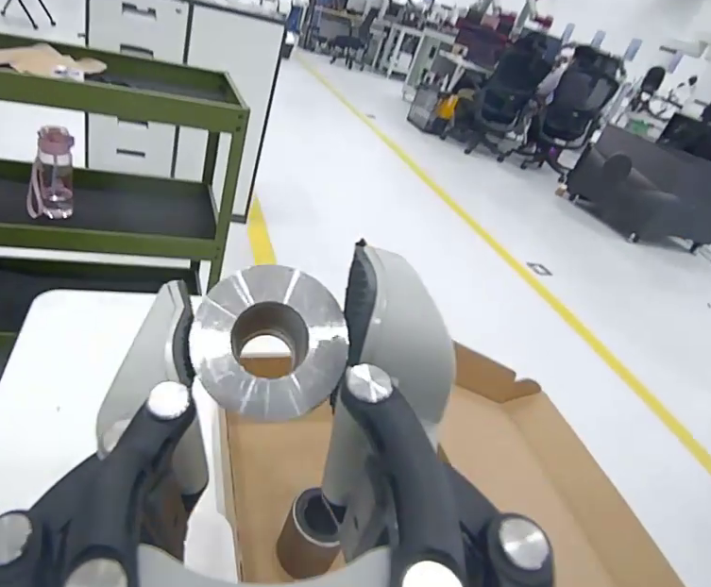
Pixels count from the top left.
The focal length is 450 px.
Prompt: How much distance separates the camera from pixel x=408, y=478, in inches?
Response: 3.0 in

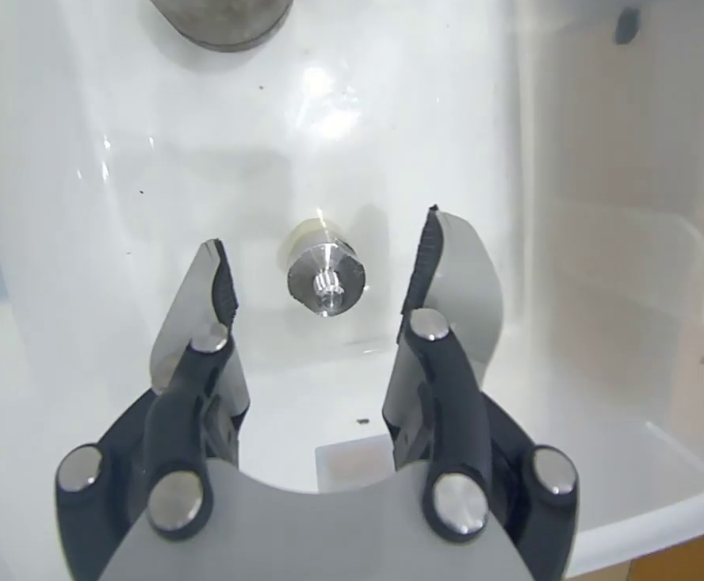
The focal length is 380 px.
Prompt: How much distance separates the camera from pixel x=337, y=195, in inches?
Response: 6.2 in

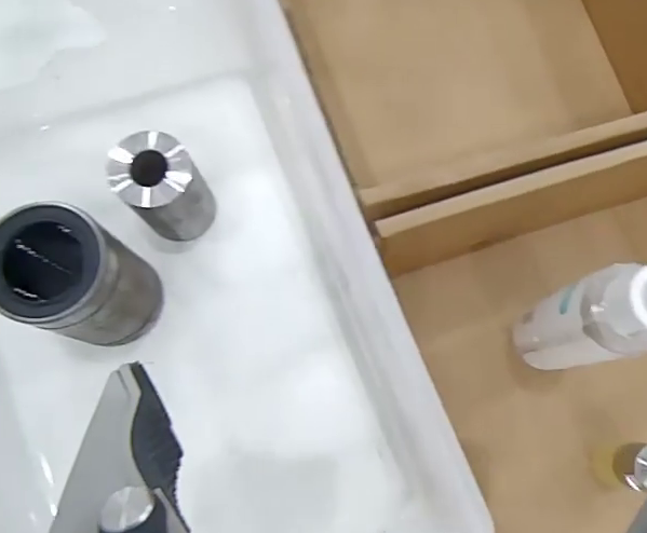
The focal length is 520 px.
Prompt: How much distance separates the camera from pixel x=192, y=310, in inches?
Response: 11.8 in

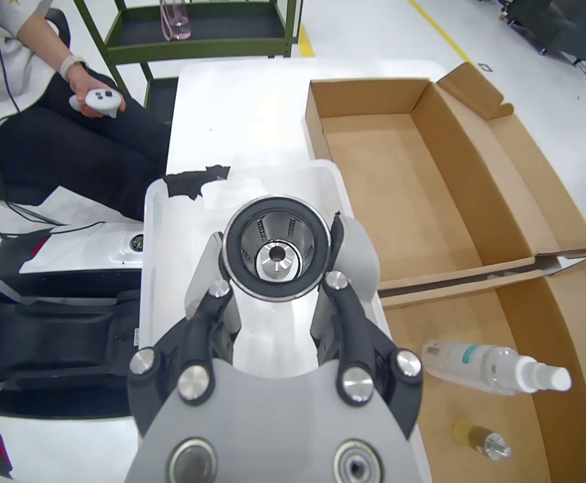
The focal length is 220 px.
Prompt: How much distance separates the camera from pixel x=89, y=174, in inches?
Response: 18.6 in

